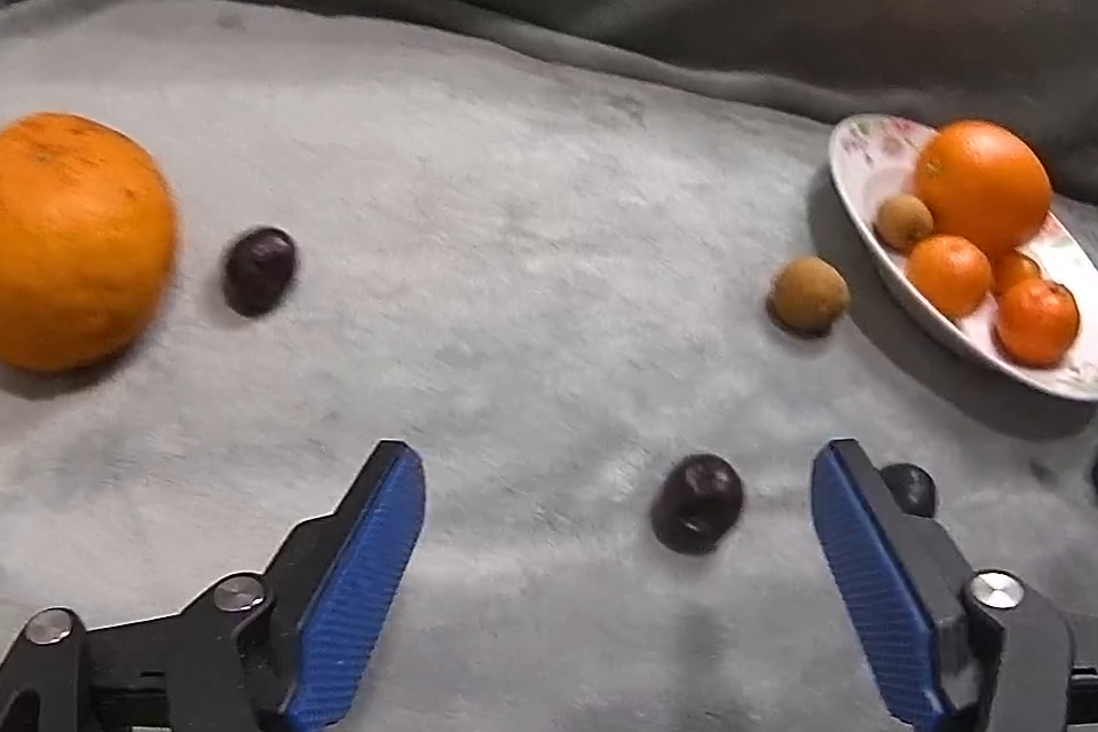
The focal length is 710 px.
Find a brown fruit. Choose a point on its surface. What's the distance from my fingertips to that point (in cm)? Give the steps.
Where the fingertips would meet: pixel (617, 451), depth ≈ 13.1 cm
Brown fruit: pixel (810, 296), depth ≈ 24.1 cm
Forward = object depth − fingertip depth = 24.1 − 13.1 = 11.0 cm
Right of the fingertips ≈ 6.7 cm
Down from the fingertips ≈ -2.5 cm
Straight-line distance = √(forward² + right² + down²) = √(11.0² + 6.7² + (-2.5)²) = 13.1 cm
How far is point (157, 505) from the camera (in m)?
0.13
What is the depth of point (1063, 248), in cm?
33.3
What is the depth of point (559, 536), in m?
0.17
